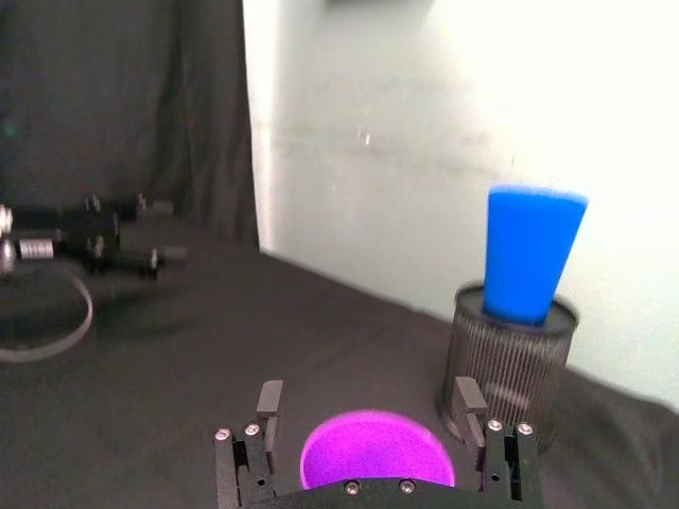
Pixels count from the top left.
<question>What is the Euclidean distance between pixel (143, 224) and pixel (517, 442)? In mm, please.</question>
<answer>824 mm</answer>
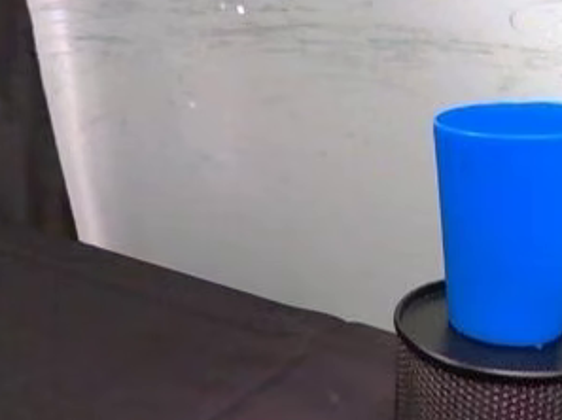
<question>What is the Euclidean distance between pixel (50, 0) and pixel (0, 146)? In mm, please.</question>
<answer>224 mm</answer>
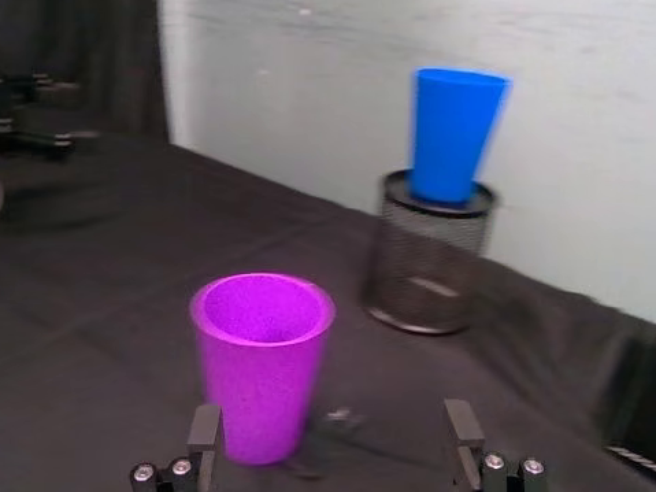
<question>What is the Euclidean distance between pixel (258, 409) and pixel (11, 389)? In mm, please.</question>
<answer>155 mm</answer>
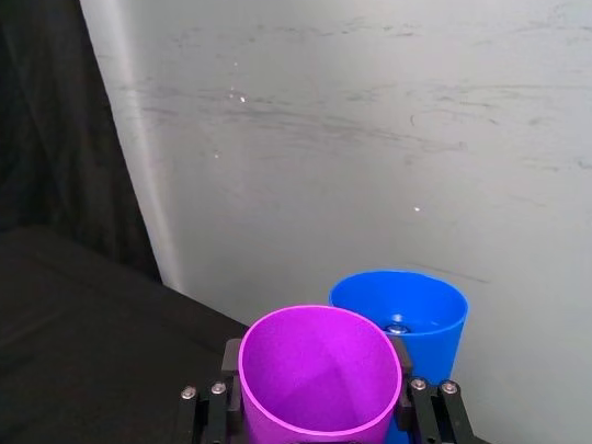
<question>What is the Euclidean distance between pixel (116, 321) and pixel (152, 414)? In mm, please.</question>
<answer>154 mm</answer>
